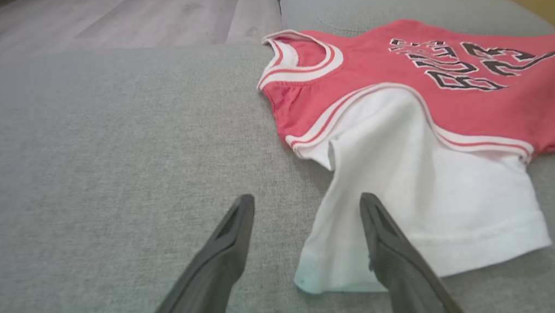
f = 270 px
Depth of the surface at x=546, y=309 from the viewer? Measure in cm. approximately 8.7 cm
Depth of the surface at x=518, y=195 from the viewer? Measure in cm. approximately 11.1 cm
Depth of the surface at x=495, y=217 from the viewer? Measure in cm. approximately 10.8 cm
Depth of the surface at x=543, y=41 from the viewer? Measure in cm. approximately 29.1 cm
Depth of the surface at x=398, y=252 from the viewer? Measure in cm. approximately 7.2 cm
Depth of the surface at x=362, y=160 from the viewer? Measure in cm. approximately 11.2 cm
Could you tell me how far apart the surface at x=478, y=66 and the surface at x=518, y=195 really are? Measure in cm. approximately 17.2 cm
How far is the surface at x=478, y=66 from me, looking through this camera? Measure in cm. approximately 23.1 cm
